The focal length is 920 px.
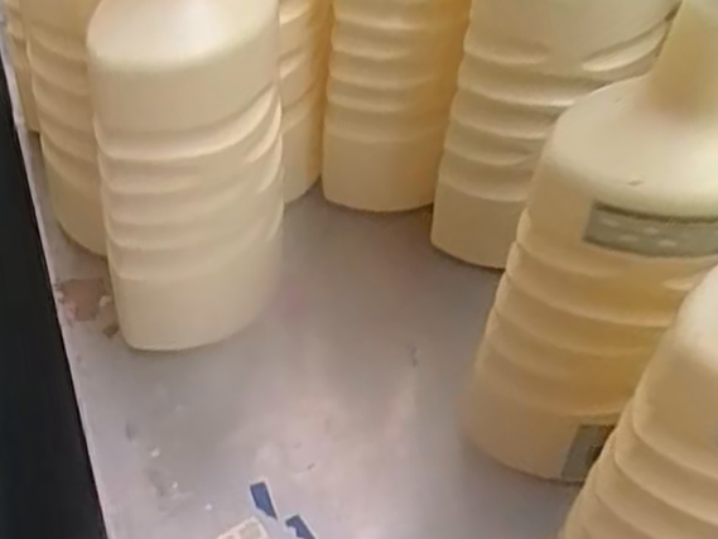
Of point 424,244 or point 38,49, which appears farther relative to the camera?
point 424,244

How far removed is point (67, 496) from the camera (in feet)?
2.441

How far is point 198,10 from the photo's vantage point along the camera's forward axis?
0.359 meters

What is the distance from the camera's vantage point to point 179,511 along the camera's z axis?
40.6 cm

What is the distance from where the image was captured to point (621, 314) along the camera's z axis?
34.8cm

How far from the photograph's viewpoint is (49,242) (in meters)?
0.508

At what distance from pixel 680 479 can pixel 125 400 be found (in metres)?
0.260

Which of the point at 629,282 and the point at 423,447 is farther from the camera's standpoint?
the point at 423,447

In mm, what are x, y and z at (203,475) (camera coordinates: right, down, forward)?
(-72, 94, 416)

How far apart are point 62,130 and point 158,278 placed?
9.5cm

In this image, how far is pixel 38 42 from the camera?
415mm

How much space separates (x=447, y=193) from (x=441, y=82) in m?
0.061

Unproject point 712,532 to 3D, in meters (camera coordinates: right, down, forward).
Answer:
(0.109, 0.082, 0.299)

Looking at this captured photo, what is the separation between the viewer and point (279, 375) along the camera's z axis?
0.461 meters

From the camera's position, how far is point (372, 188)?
0.532m

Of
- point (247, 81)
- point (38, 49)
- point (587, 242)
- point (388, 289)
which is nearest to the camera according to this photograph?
point (587, 242)

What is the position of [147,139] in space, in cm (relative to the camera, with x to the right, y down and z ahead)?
(-8.7, -5.3, 37.1)

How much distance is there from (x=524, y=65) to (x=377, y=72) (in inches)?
3.08

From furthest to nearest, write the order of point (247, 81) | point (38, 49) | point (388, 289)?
1. point (388, 289)
2. point (38, 49)
3. point (247, 81)

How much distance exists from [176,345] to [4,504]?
1.210 ft

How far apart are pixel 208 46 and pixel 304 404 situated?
0.589 feet

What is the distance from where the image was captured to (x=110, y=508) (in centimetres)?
39.9

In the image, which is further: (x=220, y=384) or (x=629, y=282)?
(x=220, y=384)
